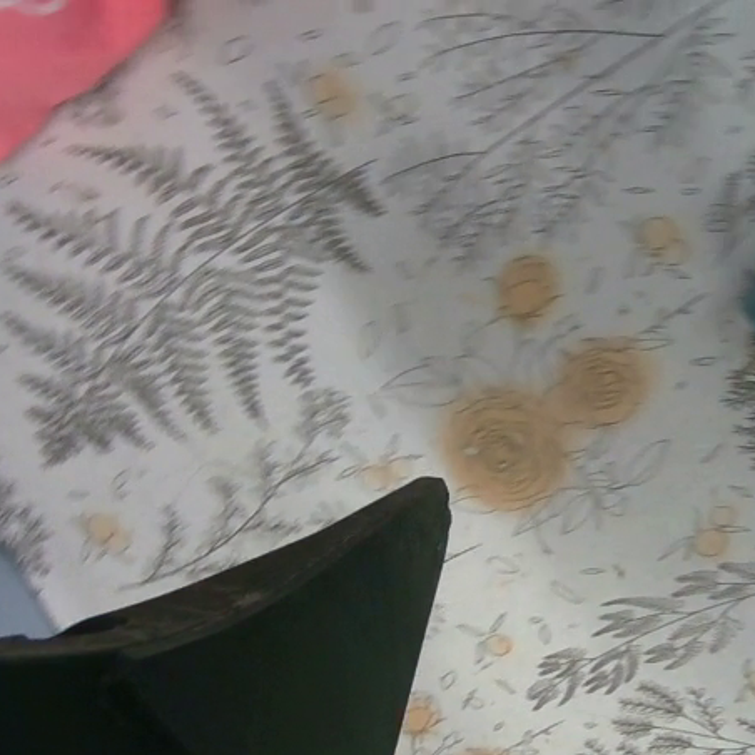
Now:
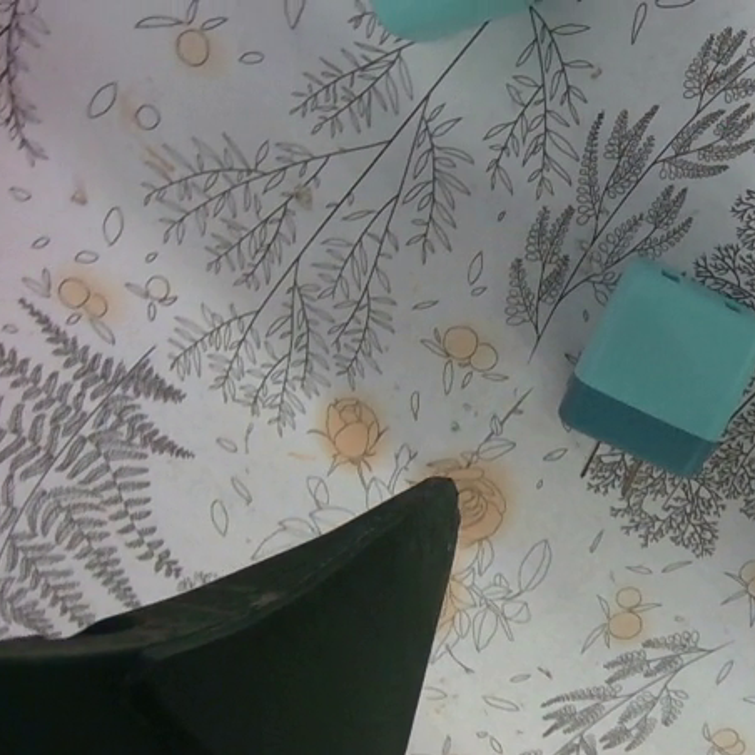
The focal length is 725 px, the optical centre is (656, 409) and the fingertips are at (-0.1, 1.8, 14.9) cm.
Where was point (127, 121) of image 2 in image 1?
out of view
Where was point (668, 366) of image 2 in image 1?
out of view
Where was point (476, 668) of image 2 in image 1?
[556, 551]
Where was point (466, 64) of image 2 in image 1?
out of view
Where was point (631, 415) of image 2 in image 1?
out of view
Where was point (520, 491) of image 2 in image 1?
[659, 388]
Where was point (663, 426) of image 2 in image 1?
out of view
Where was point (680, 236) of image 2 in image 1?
out of view
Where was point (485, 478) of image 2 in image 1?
[632, 366]
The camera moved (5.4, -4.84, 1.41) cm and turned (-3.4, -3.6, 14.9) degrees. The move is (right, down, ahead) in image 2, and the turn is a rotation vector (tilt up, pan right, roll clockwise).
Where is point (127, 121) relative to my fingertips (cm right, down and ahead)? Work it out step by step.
Match in image 1: out of view, so can't triangulate
Estimated depth ≈ 18.5 cm
Right of the camera ≈ -13.7 cm
Down from the camera ≈ -7.5 cm
From the fingertips = (right, down, depth) − fingertips = (-13.7, -7.5, 18.5) − (-0.1, 1.8, 14.9) = (-13.6, -9.3, 3.6) cm
If I closed now, would that point be between the fingertips? no
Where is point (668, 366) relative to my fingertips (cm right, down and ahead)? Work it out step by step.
Match in image 1: out of view, so can't triangulate
Estimated depth ≈ 18.1 cm
Right of the camera = (x − centre x) × depth ÷ focal length = (668 − 656) × 18.1 ÷ 725 = 0.3 cm
Down from the camera = (y − centre y) × depth ÷ focal length = (366 − 409) × 18.1 ÷ 725 = -1.1 cm
From the fingertips = (right, down, depth) − fingertips = (0.3, -1.1, 18.1) − (-0.1, 1.8, 14.9) = (0.4, -2.9, 3.2) cm
If I closed now, would that point be between the fingertips? no
